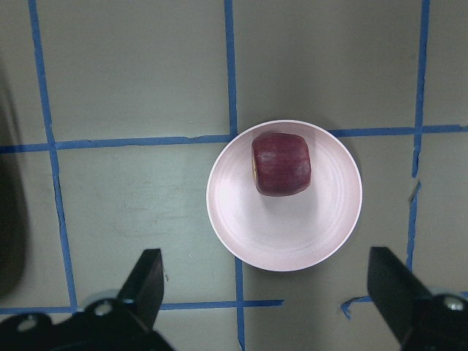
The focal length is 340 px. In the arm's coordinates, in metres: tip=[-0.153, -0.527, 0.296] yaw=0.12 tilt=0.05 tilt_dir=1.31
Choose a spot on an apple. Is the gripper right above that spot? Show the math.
Apple: pixel (281, 162)
Spot straight below the gripper: (249, 168)
Error right in the picture ≈ 0.034 m
Error up in the picture ≈ 0.014 m
Picture right, in the arm's axes = (cos(yaw), sin(yaw)) = (cos(0.12), sin(0.12)) = (0.993, 0.120)
Picture up, in the arm's axes = (-sin(yaw), cos(yaw)) = (-0.120, 0.993)
Move = error right * picture right + error up * picture up = 0.034 * (0.993, 0.120) + 0.014 * (-0.120, 0.993) = (0.032, 0.018) m
Target = tip + move = (-0.153, -0.527) + (0.032, 0.018) = (-0.121, -0.509) m
Length of the move = sqrt(0.032^2 + 0.018^2) = 0.037 m
Lined up (within 0.02 m)? 0.037 >= 0.02, so no
